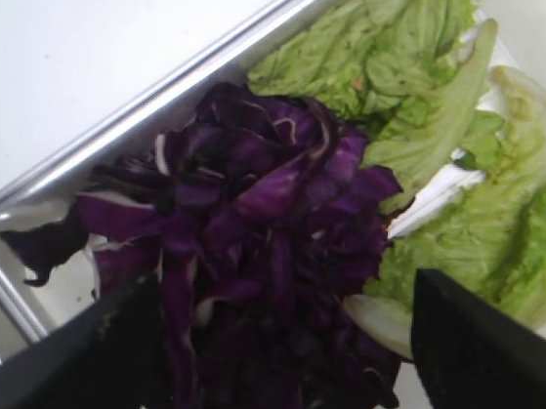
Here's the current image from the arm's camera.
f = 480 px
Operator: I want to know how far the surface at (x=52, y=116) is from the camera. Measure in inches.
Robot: Approximately 7.2 inches.
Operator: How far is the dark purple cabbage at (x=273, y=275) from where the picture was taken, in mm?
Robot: Approximately 163 millimetres.
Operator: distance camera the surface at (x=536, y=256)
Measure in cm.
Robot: Approximately 15.9 centimetres.
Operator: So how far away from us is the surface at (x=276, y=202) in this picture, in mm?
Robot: Approximately 160 millimetres.
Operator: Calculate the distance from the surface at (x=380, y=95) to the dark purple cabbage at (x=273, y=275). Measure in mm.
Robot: Approximately 71 millimetres.
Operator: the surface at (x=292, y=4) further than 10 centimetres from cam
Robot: Yep.
